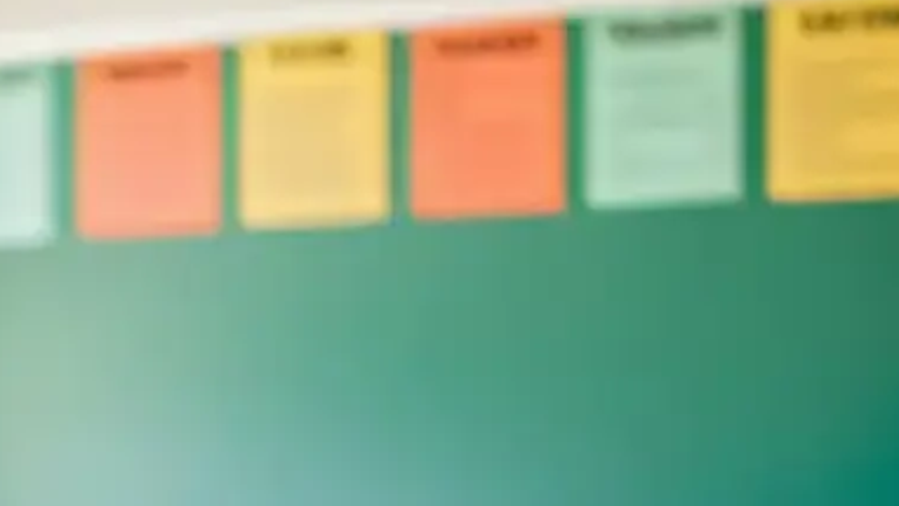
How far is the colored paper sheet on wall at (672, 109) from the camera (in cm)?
560.2
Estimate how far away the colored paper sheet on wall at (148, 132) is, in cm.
618.8
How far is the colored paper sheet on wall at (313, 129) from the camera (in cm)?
597.3
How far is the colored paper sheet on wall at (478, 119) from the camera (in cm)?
577.3
